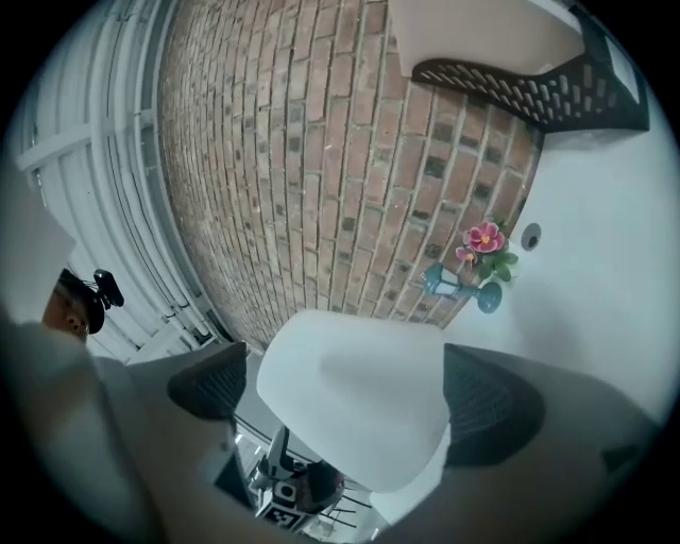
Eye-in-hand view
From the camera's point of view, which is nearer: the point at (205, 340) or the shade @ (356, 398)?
the shade @ (356, 398)
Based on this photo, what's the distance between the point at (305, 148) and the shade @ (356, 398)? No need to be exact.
488 mm
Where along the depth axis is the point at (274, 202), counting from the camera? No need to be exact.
476 mm
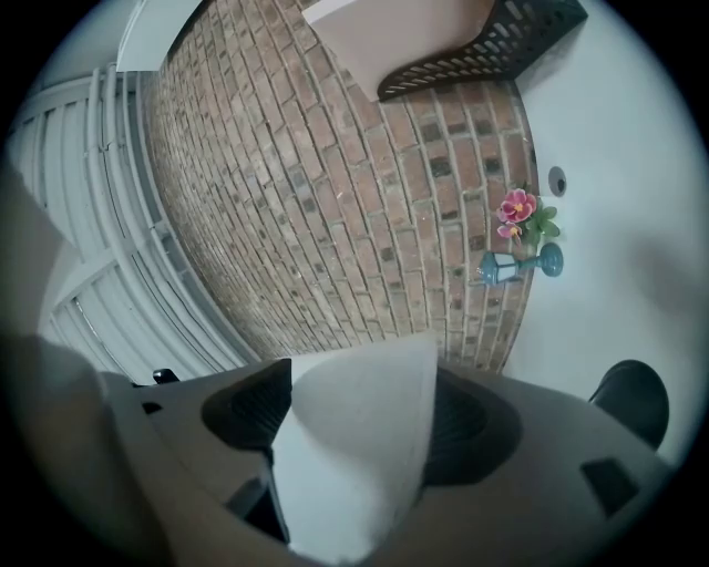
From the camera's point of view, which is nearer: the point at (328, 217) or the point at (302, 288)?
the point at (328, 217)
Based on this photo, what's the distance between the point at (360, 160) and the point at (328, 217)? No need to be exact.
174 mm
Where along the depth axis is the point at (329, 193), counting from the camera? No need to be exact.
409 mm
